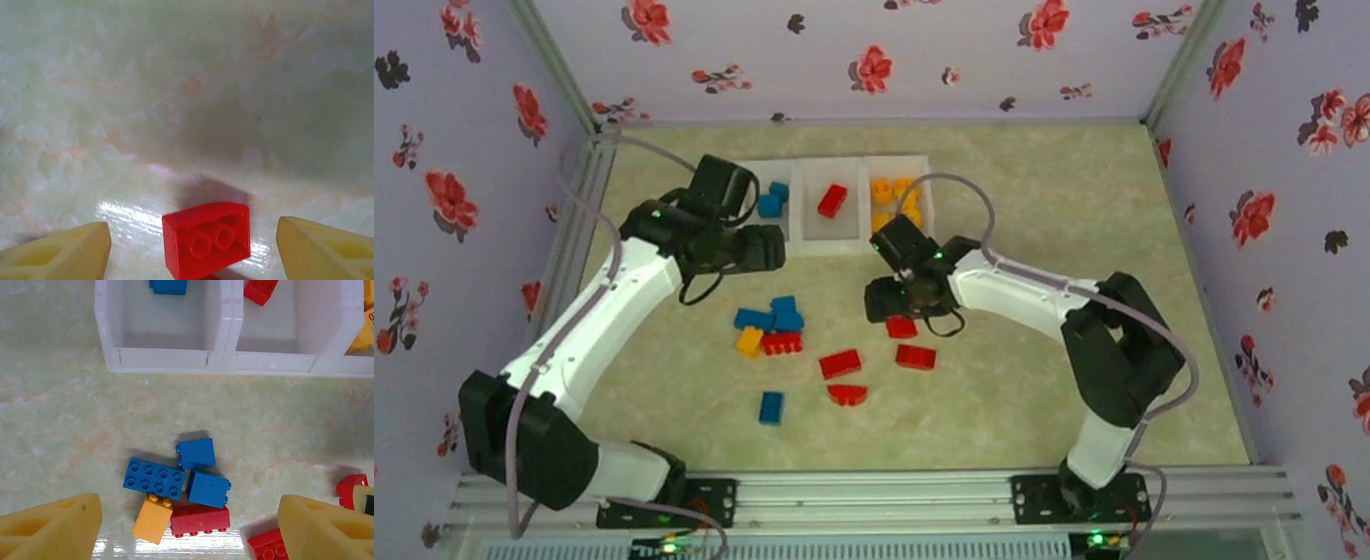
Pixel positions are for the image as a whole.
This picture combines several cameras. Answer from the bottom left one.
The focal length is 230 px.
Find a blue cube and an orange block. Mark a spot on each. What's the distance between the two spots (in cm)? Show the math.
Blue cube: at (195, 454), depth ≈ 26.3 cm
Orange block: at (152, 518), depth ≈ 23.9 cm
Gap across the image ≈ 7.9 cm
Depth gap = 26.3 - 23.9 = 2.4 cm
Straight-line distance = √(gap across the image² + depth gap²) = √(7.9² + 2.4²) = 8.3 cm
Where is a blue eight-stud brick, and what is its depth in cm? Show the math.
Pixel: (153, 478)
Edge pixels: (125, 472), (183, 485)
Span in the image = √((183 - 125)² + (485 - 472)²) = 59 px
Real span ≈ 6.5 cm
Depth = focal length · real span / span in the image = 230 · 6.5 / 59 = 25.3 cm
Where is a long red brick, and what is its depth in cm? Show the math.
Pixel: (200, 520)
Edge pixels: (170, 522), (229, 516)
Span in the image = √((229 - 170)² + (522 - 516)²) = 59 px
Real span ≈ 6.3 cm
Depth = focal length · real span / span in the image = 230 · 6.3 / 59 = 24.6 cm
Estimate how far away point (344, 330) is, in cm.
22.5
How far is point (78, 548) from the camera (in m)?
0.08
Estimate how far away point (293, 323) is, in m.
0.30
